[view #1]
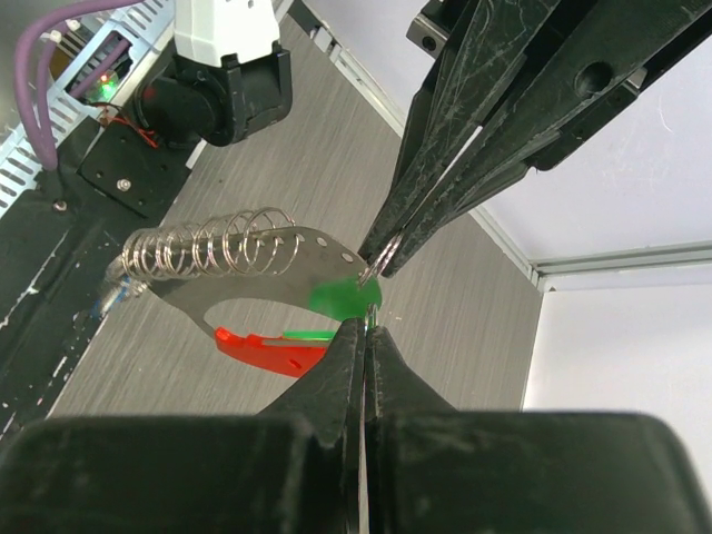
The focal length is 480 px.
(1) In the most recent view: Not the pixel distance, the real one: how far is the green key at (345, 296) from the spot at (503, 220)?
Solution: 845 mm
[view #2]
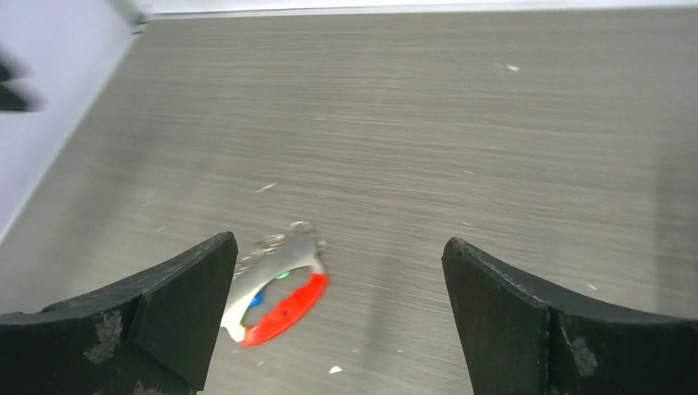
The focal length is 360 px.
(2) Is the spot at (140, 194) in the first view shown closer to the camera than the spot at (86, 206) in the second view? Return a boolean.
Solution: True
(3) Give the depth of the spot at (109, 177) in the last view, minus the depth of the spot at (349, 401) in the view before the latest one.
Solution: 473 mm
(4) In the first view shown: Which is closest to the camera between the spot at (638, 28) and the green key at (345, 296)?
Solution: The spot at (638, 28)
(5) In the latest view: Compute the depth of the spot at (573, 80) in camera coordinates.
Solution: 425 mm
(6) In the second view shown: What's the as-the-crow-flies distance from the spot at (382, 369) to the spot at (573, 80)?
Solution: 399 mm
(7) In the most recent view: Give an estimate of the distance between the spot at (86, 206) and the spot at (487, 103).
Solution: 599 mm
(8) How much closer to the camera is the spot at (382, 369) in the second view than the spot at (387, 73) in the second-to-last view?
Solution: 366 mm
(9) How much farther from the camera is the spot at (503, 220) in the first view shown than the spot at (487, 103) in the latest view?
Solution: 505 mm
